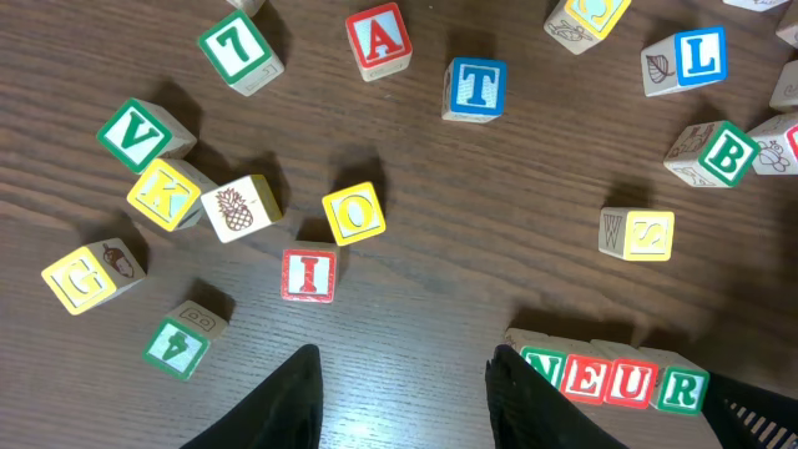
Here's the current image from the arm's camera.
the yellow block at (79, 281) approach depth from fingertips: 11cm.
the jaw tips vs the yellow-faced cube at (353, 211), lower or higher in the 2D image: Lower.
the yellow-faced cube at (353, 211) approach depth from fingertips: 14cm.
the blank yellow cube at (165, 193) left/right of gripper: Left.
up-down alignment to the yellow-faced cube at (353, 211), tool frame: Down: 2cm.
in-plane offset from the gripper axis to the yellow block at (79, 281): Left: 18cm; down: 5cm.
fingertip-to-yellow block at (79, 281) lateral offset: Left: 18cm.
